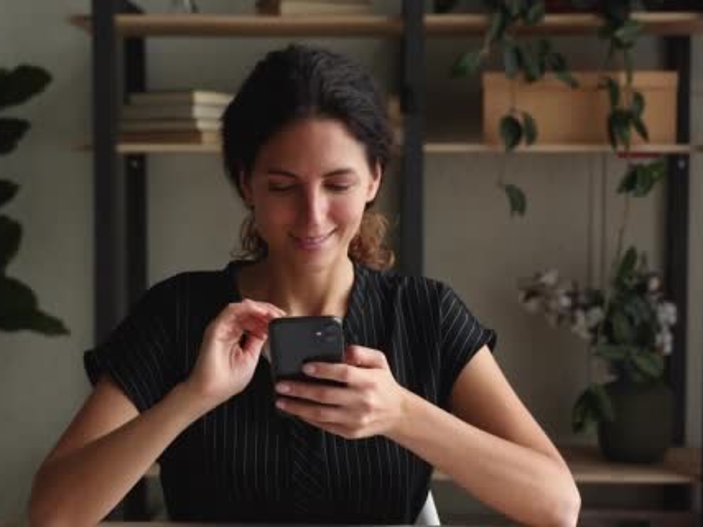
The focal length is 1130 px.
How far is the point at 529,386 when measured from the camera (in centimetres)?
328

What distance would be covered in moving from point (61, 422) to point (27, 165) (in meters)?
0.77

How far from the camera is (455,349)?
1714mm

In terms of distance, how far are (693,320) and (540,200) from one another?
55cm

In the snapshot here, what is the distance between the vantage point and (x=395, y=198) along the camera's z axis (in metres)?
3.24

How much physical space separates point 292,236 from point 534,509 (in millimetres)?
495

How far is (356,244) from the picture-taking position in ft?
6.21

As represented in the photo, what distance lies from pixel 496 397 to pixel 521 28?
1.46 meters

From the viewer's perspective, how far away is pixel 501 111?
283 cm

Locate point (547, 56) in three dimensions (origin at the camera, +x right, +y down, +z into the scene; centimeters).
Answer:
(48, -50, 278)

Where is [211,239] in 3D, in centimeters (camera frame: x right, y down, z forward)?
(-41, -7, 328)

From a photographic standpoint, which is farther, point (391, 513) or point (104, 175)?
point (104, 175)

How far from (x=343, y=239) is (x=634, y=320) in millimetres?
1529

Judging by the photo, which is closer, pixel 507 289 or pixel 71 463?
pixel 71 463

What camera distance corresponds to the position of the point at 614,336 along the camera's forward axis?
294cm

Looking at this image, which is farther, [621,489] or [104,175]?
[621,489]

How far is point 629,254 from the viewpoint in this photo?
2.96 meters

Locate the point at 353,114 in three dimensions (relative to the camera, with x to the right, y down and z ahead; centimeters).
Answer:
(0, -21, 160)

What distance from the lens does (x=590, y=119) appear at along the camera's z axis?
286 centimetres

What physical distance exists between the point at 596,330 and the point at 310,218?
162 centimetres

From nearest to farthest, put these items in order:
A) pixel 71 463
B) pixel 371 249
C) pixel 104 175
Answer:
pixel 71 463 < pixel 371 249 < pixel 104 175

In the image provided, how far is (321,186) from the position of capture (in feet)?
5.07

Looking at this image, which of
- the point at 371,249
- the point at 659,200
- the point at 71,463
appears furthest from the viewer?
the point at 659,200
